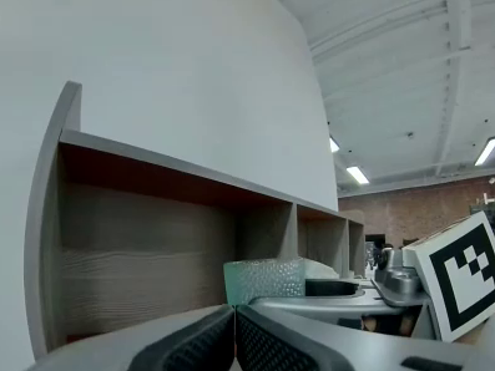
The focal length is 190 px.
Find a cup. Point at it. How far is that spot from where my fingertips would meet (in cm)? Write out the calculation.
Where the fingertips would meet: pixel (245, 300), depth ≈ 11.0 cm
Cup: pixel (266, 279), depth ≈ 15.8 cm
Forward = object depth - fingertip depth = 15.8 - 11.0 = 4.8 cm
Right of the fingertips ≈ 2.1 cm
Down from the fingertips ≈ 0.4 cm
Distance = √(forward² + right² + down²) = √(4.8² + 2.1² + 0.4²) = 5.3 cm
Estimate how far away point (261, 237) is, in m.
0.334
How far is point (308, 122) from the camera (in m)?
0.710
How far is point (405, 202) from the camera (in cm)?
377.5
